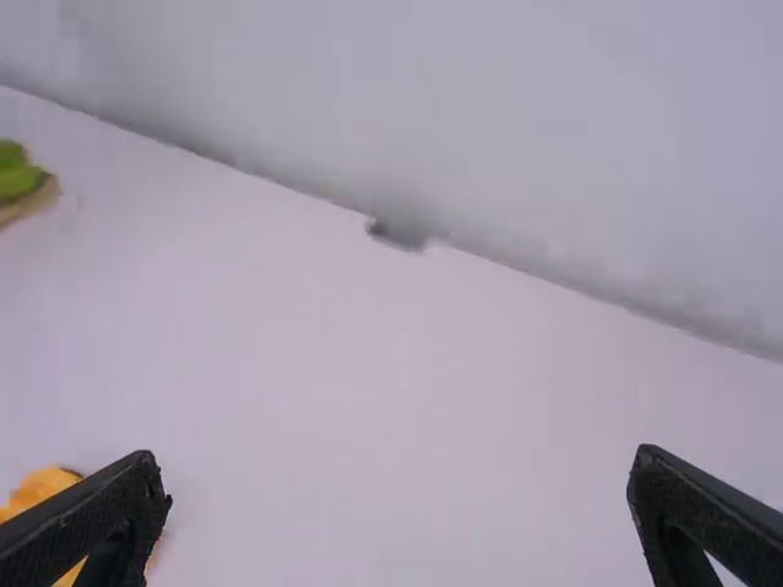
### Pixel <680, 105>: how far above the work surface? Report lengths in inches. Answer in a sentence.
It's 7.0 inches up.

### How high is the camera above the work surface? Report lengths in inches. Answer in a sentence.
It's 12.9 inches up.

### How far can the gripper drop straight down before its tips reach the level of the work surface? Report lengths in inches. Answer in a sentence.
The tips are 9.2 inches up.

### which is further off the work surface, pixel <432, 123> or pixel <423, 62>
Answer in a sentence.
Pixel <423, 62> is higher.

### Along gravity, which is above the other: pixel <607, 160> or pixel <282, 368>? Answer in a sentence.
It's pixel <607, 160>.

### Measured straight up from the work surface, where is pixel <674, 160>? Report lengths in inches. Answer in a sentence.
It's 5.4 inches up.

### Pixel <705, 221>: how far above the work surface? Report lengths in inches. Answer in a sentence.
It's 3.7 inches up.

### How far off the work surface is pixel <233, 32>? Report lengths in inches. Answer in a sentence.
Its height is 5.9 inches.

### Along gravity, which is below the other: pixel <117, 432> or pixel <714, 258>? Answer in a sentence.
Pixel <117, 432> is lower.

